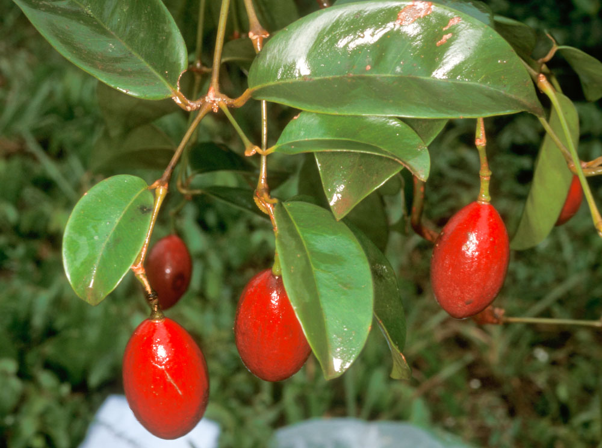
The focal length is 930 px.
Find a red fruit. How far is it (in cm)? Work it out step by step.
Pixel: (165, 377)
Edge pixels: (155, 320), (176, 438)
Apparent size = √((176 - 155)² + (438 - 320)²) = 120 px
Physical size ≈ 2.5 cm
Depth = focal length × physical size / apparent size = 930 × 2.5 / 120 = 19.4 cm
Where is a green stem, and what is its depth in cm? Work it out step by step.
Pixel: (483, 161)
Edge pixels: (479, 117), (486, 202)
Apparent size = √((486 - 479)² + (202 - 117)²) = 85 px
Physical size ≈ 1.8 cm
Depth = focal length × physical size / apparent size = 930 × 1.8 / 85 = 19.7 cm
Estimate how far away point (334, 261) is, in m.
0.175
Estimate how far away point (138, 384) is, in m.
0.191
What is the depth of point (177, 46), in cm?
19.2
